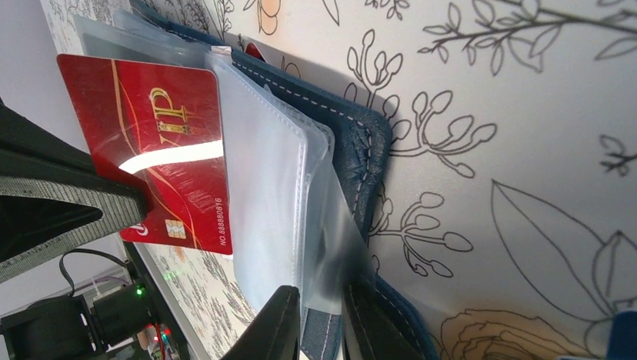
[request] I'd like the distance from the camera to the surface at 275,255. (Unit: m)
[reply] 0.104 m.
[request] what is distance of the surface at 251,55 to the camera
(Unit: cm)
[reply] 9.9 cm.
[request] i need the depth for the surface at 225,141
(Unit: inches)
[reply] 4.6 in.
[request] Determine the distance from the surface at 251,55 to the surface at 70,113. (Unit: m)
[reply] 0.594 m.
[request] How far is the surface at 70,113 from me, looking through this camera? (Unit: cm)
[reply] 54.2 cm.
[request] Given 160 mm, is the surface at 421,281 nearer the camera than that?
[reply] Yes.
